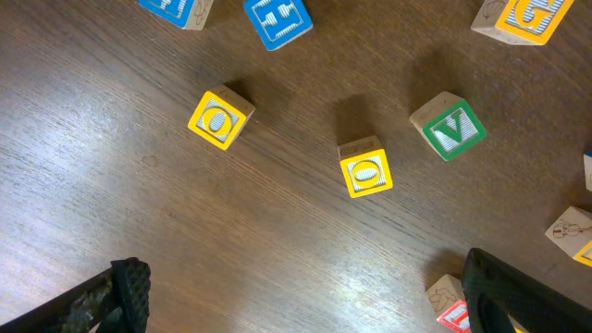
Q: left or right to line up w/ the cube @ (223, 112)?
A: left
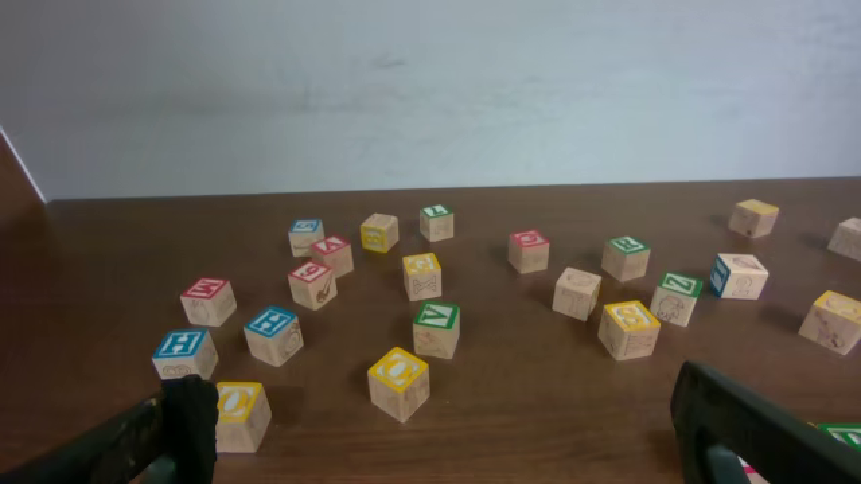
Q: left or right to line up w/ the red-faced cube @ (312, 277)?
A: left
